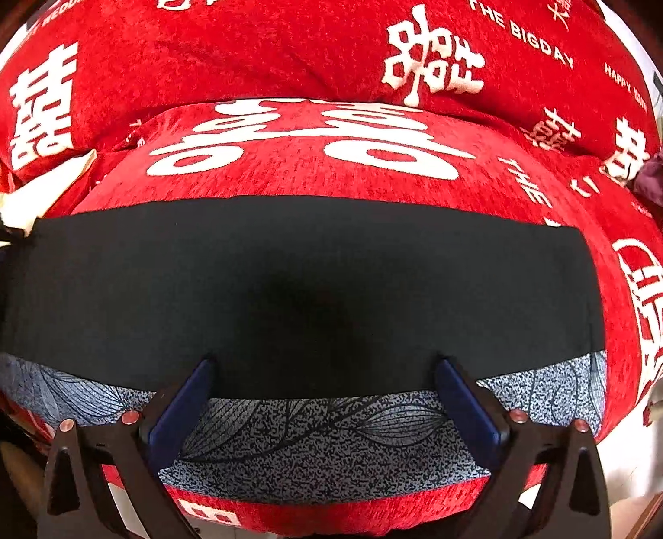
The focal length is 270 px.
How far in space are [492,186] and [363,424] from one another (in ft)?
0.693

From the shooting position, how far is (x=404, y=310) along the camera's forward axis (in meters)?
0.126

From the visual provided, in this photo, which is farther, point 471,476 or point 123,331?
point 123,331

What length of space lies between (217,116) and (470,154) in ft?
1.199

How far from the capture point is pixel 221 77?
1.108 feet

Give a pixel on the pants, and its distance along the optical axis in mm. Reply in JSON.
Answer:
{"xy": [296, 288], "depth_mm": 128}

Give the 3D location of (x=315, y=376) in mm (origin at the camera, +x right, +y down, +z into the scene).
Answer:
(-7, 47, 112)

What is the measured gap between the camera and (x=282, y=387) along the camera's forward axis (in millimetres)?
110

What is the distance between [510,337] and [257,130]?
1.008ft

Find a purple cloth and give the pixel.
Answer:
(657, 180)

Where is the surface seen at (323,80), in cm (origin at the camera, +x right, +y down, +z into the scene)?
(-1.0, -31.5, 36.2)

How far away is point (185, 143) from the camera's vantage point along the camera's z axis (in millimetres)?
272

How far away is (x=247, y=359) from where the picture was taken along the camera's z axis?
0.372 ft

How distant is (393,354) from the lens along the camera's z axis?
11.7cm

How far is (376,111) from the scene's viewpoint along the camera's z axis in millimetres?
335

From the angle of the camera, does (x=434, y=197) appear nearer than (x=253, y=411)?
No

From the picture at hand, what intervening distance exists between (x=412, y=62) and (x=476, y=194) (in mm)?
306

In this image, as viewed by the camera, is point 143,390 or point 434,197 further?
point 434,197

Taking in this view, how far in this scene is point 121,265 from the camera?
131mm
